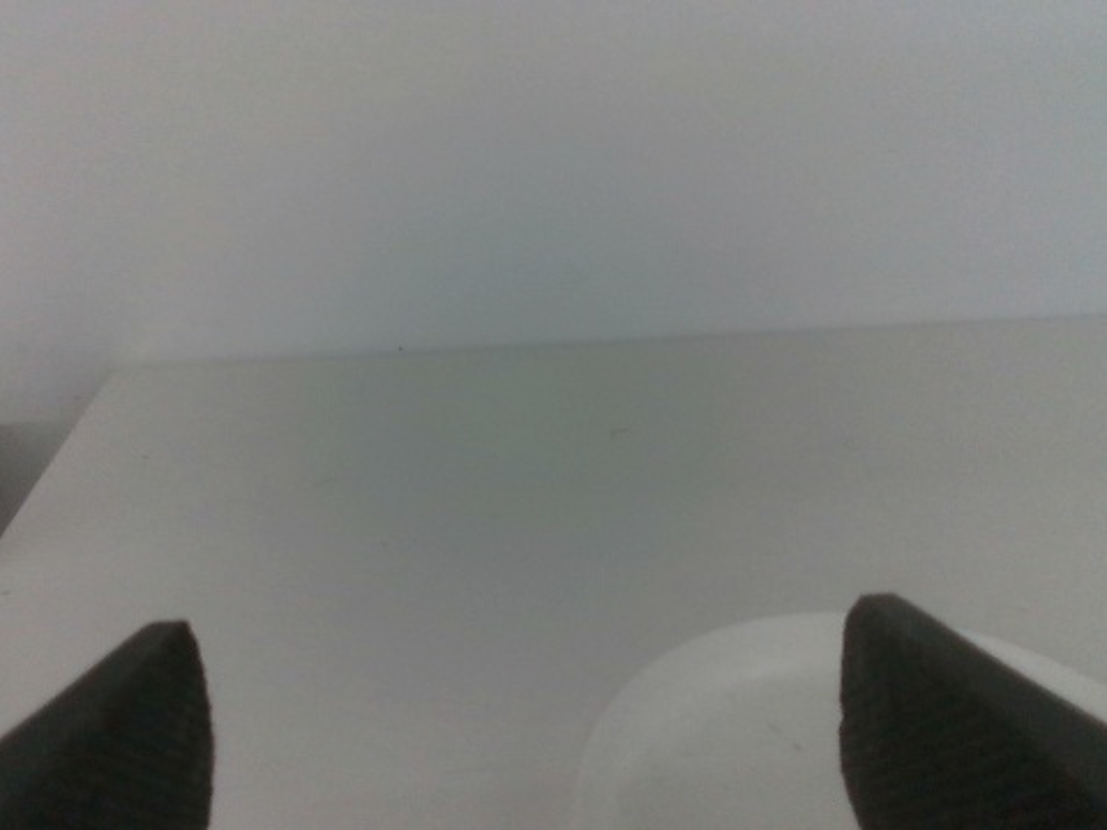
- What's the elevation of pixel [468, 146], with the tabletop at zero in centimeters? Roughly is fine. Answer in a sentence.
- Relative to the tabletop, the height of pixel [468, 146] is 13 cm.
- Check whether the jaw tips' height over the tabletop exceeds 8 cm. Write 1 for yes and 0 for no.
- 1.
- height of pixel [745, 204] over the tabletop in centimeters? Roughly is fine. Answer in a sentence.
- Relative to the tabletop, the height of pixel [745, 204] is 9 cm.
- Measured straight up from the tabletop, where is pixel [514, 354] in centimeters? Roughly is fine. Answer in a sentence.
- Measured up from the tabletop, pixel [514, 354] is at 0 cm.
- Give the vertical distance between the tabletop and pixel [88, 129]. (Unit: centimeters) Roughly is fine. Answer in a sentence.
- Relative to the tabletop, the height of pixel [88, 129] is 15 cm.
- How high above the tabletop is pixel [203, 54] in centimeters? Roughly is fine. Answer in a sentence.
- Pixel [203, 54] is 19 cm above the tabletop.
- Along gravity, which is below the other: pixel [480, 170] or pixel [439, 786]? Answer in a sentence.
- The one that's lower is pixel [439, 786].
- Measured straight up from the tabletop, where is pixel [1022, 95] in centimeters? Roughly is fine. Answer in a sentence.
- Relative to the tabletop, the height of pixel [1022, 95] is 14 cm.
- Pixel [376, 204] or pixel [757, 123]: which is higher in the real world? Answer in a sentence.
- Of pixel [376, 204] and pixel [757, 123], pixel [757, 123] is higher.
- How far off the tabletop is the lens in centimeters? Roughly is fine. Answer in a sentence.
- The lens's height over the tabletop is 25 cm.
